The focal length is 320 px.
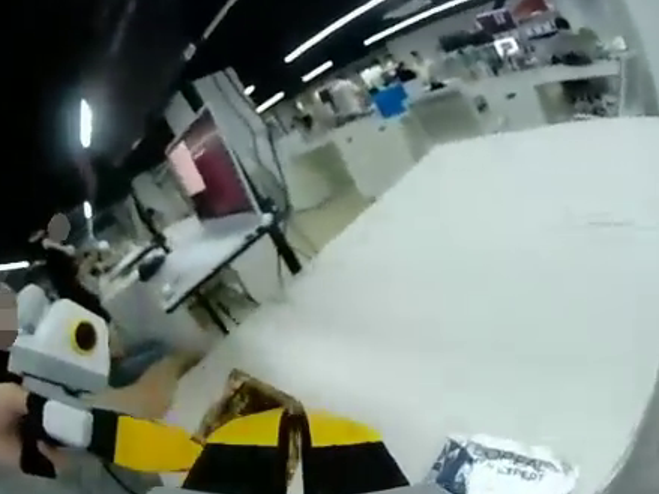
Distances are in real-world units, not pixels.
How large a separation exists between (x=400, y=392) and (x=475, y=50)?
5.027 metres

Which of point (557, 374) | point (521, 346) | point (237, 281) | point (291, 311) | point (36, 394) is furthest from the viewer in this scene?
point (237, 281)

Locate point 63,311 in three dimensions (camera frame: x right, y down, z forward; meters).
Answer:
(-0.187, 0.043, 0.164)

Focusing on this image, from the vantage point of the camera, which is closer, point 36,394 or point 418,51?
point 36,394

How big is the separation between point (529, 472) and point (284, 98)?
17.467 feet

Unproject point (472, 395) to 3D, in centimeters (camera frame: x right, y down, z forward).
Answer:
(13.3, 13.0, 24.5)

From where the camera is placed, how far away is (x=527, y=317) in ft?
0.941

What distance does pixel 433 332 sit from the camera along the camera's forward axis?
1.119 ft

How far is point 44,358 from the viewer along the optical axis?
0.134 m

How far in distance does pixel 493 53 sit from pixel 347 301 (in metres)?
4.825

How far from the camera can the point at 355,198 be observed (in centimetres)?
335.5

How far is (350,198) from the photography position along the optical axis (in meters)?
3.417

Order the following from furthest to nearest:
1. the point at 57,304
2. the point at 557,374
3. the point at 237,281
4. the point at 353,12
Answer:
the point at 353,12 → the point at 237,281 → the point at 557,374 → the point at 57,304

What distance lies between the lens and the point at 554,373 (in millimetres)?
216

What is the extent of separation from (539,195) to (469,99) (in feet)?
4.675

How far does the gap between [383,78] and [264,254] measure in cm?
406.5

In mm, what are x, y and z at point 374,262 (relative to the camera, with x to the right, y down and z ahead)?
(78, 25, 548)

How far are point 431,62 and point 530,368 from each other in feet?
17.023

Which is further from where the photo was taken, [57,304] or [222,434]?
[57,304]

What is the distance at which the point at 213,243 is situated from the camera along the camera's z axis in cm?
62.7

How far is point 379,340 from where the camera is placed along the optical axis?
0.372 meters

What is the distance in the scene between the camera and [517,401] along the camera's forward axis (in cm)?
21.5
